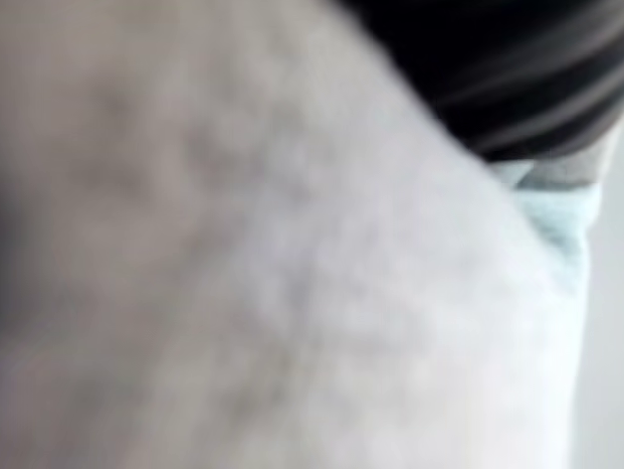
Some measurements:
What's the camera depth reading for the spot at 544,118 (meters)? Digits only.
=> 0.073
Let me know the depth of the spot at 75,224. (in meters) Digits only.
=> 0.069
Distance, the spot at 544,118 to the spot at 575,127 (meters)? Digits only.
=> 0.009
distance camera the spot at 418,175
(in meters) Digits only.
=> 0.080
